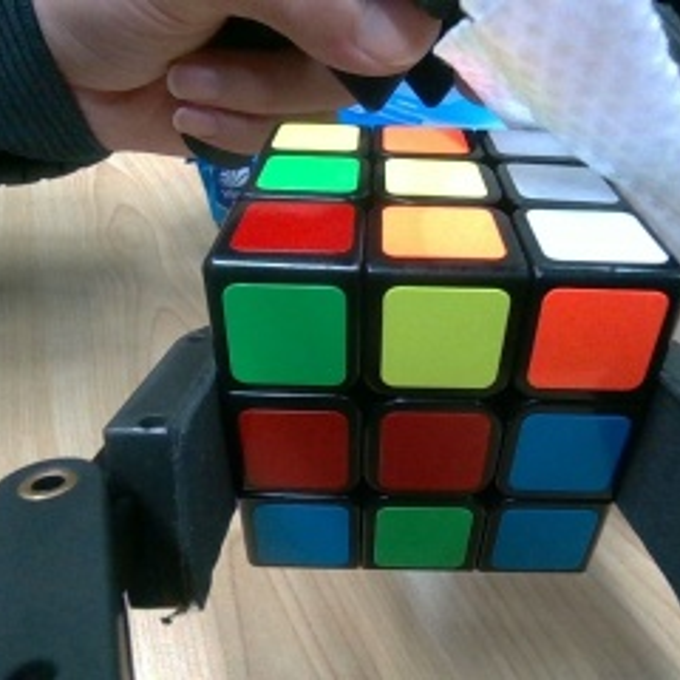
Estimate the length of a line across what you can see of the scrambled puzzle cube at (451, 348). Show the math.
Physical size ~ 5.7 cm
Edge pixels: (215, 345), (663, 352)
Apparent size = sqrt((663 - 215)**2 + (352 - 345)**2) = 448 px
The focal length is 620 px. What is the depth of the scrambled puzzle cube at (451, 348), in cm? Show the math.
Distance from the camera = focal length * physical size / apparent size = 620 * 5.7 / 448 = 7.9 cm
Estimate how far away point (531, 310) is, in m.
0.075
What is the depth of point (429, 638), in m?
0.162
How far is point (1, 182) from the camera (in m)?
0.195
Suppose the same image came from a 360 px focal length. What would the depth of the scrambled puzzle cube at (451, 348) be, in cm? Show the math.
Distance from the camera = focal length * physical size / apparent size = 360 * 5.7 / 448 = 4.6 cm
